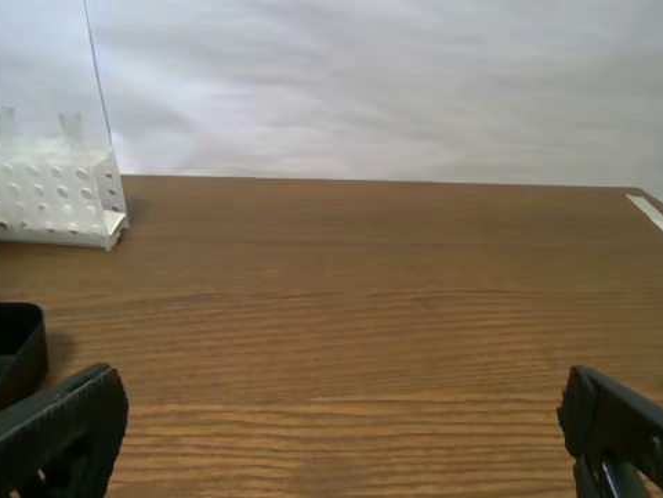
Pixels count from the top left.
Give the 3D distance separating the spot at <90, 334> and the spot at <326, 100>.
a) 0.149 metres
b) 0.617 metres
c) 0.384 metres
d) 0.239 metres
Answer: c)
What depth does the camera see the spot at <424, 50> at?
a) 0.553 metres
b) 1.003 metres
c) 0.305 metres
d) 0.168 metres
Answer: a)
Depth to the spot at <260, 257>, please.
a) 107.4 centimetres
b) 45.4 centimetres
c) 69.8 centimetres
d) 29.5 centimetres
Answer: b)
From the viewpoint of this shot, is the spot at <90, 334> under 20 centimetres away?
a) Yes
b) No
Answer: b)
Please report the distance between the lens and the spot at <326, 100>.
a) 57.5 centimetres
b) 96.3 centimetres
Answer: a)
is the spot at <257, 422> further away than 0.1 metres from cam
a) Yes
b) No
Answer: a)
